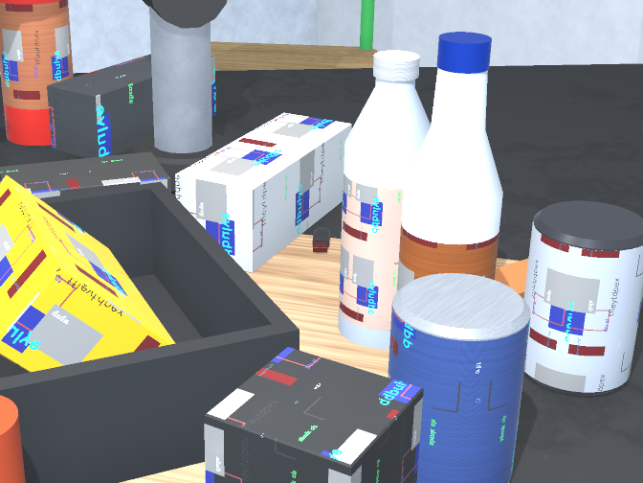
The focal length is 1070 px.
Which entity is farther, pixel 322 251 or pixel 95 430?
pixel 322 251

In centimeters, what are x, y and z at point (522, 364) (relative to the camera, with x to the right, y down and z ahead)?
(10.8, 6.6, 57.7)

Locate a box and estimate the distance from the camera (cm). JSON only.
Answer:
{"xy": [267, 186], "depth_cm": 85.1}

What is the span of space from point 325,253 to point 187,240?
0.581 ft

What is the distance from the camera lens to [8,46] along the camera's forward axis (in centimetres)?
109.4

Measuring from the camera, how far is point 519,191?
1.04 metres

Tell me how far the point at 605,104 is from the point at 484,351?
844 millimetres

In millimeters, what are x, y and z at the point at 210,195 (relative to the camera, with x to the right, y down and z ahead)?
(-88, -37, 847)

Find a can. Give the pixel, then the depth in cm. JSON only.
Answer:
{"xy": [585, 295], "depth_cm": 67.0}

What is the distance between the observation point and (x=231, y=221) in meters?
0.85

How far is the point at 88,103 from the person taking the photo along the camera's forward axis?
3.511ft

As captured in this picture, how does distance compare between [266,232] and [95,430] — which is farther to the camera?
[266,232]

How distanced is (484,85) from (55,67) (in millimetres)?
622

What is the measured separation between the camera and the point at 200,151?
1.02 meters

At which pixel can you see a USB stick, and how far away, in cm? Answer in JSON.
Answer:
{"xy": [321, 240], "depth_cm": 90.1}

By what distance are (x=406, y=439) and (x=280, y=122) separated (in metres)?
0.57

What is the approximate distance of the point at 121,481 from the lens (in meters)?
0.60

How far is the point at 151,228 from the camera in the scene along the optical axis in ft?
2.72

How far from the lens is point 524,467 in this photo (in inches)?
24.81
